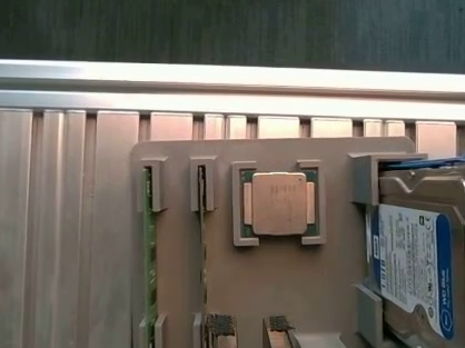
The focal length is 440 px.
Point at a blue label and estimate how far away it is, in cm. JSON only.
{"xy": [446, 319], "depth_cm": 20.4}
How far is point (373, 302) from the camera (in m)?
0.283
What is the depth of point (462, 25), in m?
1.218
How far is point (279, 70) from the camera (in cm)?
33.2
